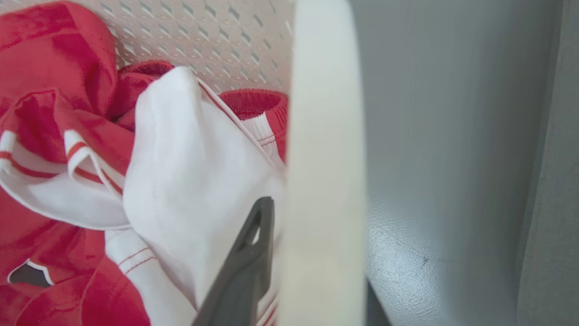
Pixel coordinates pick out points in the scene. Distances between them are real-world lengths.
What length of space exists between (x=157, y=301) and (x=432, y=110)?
40.5 centimetres

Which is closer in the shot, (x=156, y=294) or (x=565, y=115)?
(x=156, y=294)

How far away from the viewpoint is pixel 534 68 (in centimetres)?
41.3

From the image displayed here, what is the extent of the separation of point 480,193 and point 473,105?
0.382 feet

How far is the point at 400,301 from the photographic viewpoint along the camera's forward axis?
38.0 centimetres

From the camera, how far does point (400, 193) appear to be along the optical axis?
1.333 feet

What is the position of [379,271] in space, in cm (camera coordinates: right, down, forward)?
(11.5, 13.9, 38.8)

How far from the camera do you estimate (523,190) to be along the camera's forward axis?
0.376 m

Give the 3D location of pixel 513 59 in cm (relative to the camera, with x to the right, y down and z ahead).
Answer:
(29.8, -13.8, 42.0)

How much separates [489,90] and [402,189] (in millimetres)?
175

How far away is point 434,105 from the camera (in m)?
0.424

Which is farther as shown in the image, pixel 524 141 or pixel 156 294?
pixel 524 141

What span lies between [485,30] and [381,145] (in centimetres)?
21.7

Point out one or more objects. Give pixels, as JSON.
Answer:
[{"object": "white side handle", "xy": [316, 143]}]

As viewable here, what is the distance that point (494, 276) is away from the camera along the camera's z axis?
1.207ft

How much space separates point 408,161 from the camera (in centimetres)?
41.2

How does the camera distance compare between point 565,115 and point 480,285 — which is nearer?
point 565,115

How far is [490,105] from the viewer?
41.2 cm
